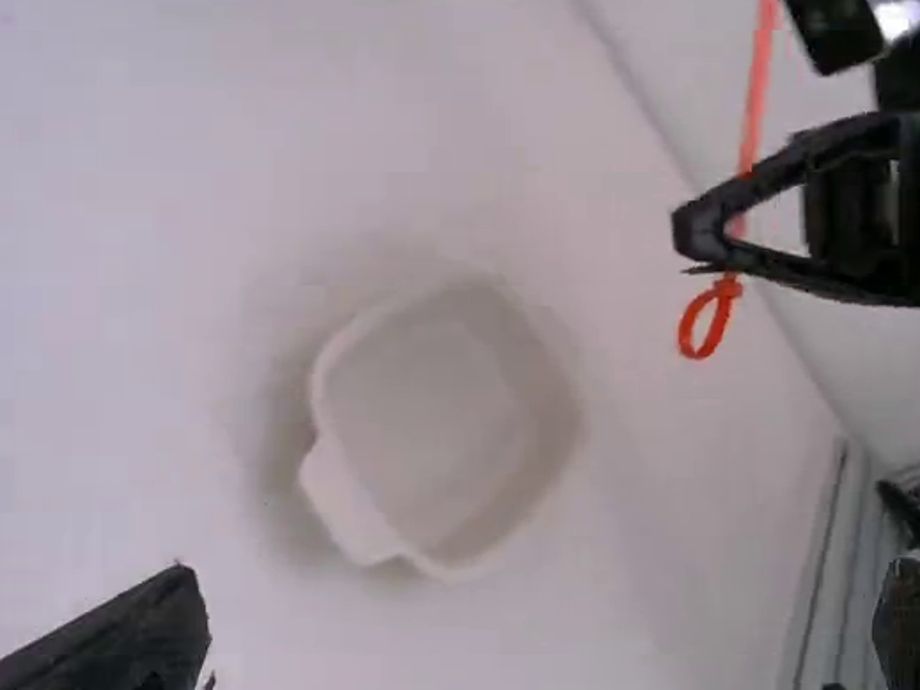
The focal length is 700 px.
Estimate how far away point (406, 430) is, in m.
0.399
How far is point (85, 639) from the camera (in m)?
0.071
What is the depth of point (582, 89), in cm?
78.9
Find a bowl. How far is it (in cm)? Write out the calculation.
Location: (440, 423)
Edge pixels: (363, 314), (499, 539)
Apparent span = sqrt((499 - 363)^2 + (539 - 314)^2) = 263 px
True span ≈ 14.3 cm
Distance from the camera = focal length * true span / apparent span = 700 * 14.3 / 263 = 38.1 cm
